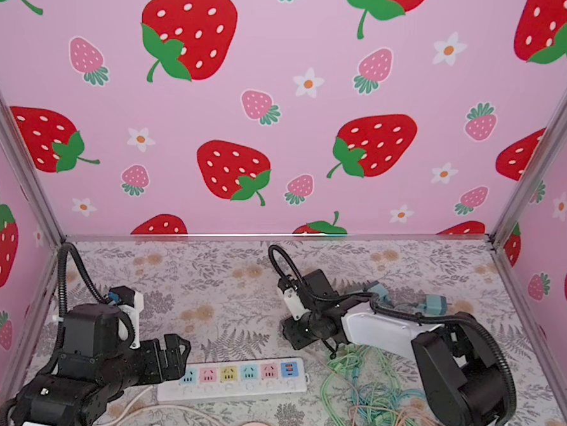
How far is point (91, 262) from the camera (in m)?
1.197
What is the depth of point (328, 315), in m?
0.789
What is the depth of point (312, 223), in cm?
124.8
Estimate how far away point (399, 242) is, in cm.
123.7
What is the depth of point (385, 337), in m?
0.683
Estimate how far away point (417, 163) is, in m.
1.110
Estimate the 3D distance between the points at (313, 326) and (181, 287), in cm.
40.2
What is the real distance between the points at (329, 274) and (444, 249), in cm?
32.3
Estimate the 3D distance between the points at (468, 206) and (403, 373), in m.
0.511
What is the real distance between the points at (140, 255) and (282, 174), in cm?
42.2
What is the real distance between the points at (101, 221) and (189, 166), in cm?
30.5
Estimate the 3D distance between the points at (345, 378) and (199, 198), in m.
0.569
